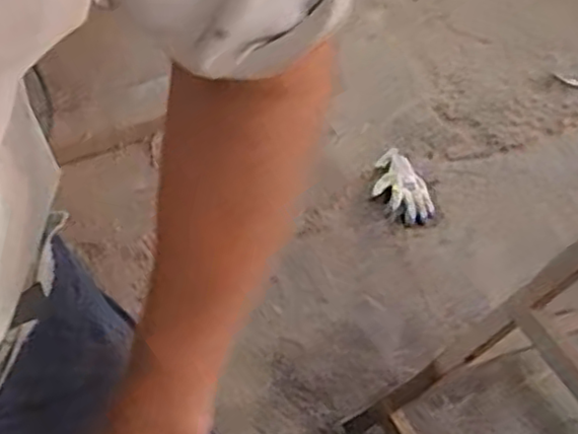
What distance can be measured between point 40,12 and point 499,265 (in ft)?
4.957

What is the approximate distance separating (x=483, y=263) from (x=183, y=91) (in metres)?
1.342

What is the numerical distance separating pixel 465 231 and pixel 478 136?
0.356 metres

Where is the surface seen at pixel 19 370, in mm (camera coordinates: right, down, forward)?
(-182, 104, 447)

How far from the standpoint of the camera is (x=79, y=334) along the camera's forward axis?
18.60 inches

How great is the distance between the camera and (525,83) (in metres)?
2.069

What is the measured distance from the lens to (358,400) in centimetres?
132.0

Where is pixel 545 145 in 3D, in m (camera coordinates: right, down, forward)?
(0.665, -0.186, 1.926)

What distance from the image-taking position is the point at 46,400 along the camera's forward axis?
17.84 inches

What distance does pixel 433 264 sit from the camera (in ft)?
5.226

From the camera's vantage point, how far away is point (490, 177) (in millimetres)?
1829

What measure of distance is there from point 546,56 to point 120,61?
1.301 m

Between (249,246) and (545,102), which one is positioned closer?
(249,246)

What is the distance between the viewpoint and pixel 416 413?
132.6 cm

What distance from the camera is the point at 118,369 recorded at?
0.486 m

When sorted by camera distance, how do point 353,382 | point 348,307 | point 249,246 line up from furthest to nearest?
point 348,307, point 353,382, point 249,246

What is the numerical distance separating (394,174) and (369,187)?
2.65 inches

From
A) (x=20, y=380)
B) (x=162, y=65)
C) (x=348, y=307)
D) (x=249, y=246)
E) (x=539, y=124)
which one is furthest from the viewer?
(x=539, y=124)

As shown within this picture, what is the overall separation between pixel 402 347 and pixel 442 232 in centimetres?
36.1

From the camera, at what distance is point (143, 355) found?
39.8cm

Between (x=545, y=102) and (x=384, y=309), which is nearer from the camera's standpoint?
(x=384, y=309)

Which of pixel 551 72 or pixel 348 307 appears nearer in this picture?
pixel 348 307

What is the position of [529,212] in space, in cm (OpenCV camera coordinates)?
(57.3, -0.9, 175.4)
